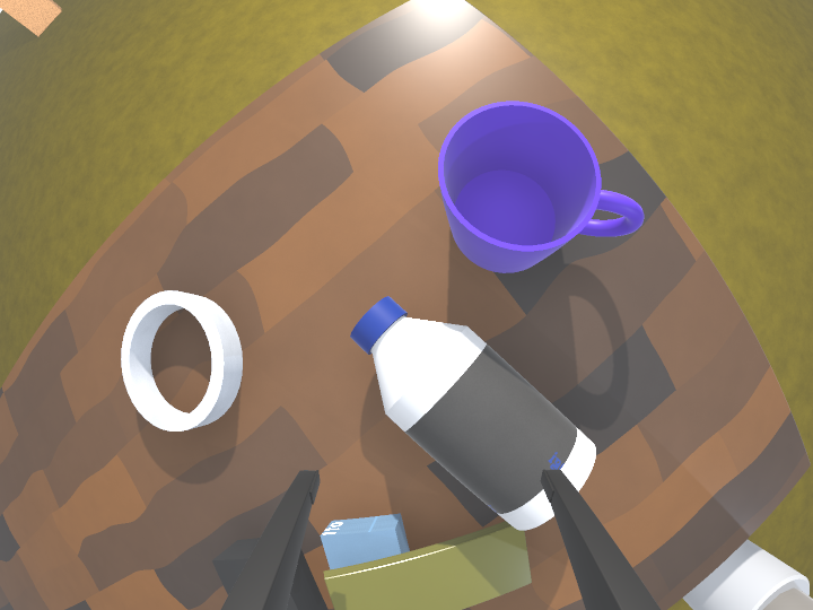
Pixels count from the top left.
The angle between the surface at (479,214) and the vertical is 90°.
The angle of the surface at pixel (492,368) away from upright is 40°.
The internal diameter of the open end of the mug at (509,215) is 0.070m.
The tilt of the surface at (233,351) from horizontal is 90°.
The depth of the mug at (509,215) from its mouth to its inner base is 0.068m.
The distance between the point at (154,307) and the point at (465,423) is 0.216m.
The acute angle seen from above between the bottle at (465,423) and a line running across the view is 43°.
